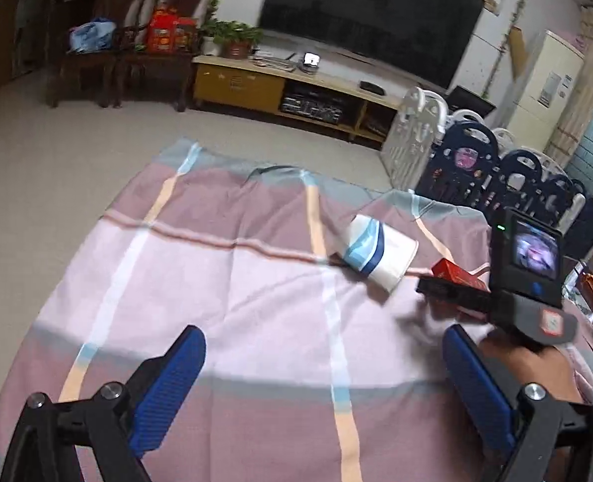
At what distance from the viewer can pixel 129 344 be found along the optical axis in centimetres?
20.8

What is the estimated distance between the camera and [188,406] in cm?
18.6

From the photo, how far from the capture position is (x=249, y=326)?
0.838 feet

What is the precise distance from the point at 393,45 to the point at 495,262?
8.100 feet

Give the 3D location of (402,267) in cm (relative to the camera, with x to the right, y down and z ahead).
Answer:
(11.4, 2.8, 31.5)

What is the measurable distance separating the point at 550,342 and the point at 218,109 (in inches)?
91.85

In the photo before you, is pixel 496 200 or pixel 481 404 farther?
pixel 496 200

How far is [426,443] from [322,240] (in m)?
0.26

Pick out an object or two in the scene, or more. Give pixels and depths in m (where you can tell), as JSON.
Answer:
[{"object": "cup", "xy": [379, 255], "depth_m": 0.325}, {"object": "pack", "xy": [454, 275]}]

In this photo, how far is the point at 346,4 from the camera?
5.958ft

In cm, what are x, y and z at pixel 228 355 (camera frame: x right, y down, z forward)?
(-5.6, 9.0, 22.8)

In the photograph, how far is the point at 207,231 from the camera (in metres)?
0.34

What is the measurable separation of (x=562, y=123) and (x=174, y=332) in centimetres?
323.1

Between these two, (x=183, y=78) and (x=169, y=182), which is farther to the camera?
(x=183, y=78)

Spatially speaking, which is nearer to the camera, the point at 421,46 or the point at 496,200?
the point at 496,200

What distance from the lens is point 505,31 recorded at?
5.834 feet

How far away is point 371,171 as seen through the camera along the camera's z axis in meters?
1.90

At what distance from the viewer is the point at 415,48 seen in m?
2.00
